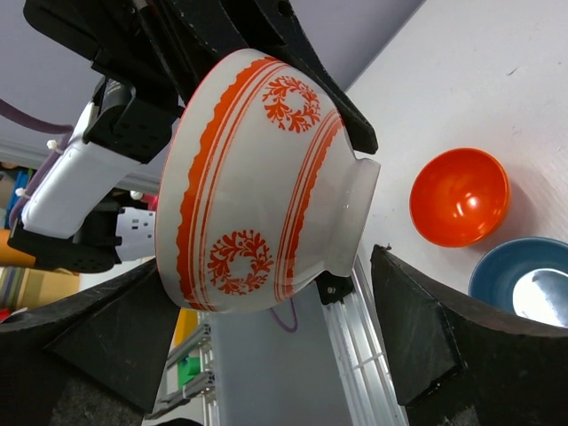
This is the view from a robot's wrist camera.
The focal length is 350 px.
[request] Which direction, right or left, would a robot push the orange-and-white patterned bowl seen at (267, 190) to get it to the blue bowl seen at (519, 279)?
[reply] right
[request] In this gripper camera view, is the orange-and-white patterned bowl seen at (267, 190) too wide to fit between fingers that open to 5 centimeters? (Y/N)
[reply] Y
[request] What is the depth of the blue bowl seen at (519, 279) relative to the orange-and-white patterned bowl seen at (267, 190), as seen from the camera: closer or farther?
[reply] farther
